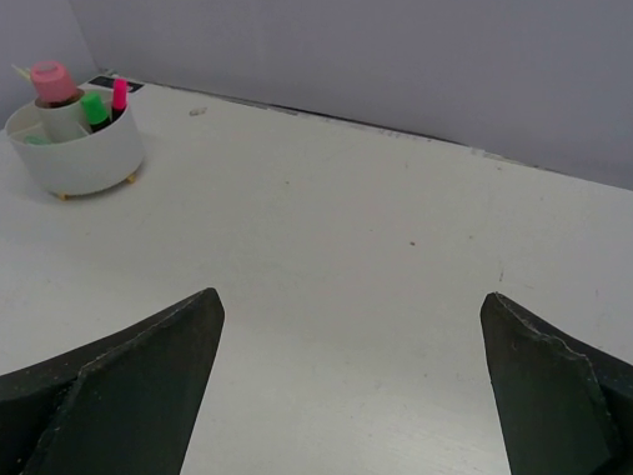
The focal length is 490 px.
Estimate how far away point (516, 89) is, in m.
0.689
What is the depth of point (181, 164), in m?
0.719
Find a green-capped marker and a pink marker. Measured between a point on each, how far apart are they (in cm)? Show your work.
Green-capped marker: pixel (94, 109), depth ≈ 60.6 cm
Pink marker: pixel (119, 88), depth ≈ 62.7 cm
Offset across the image ≈ 3.9 cm
Depth offset = 62.7 - 60.6 = 2.1 cm
Distance = √(offset across the image² + depth offset²) = √(3.9² + 2.1²) = 4.4 cm
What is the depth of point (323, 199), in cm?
66.1
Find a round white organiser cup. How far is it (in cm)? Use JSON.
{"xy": [91, 163], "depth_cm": 61.9}
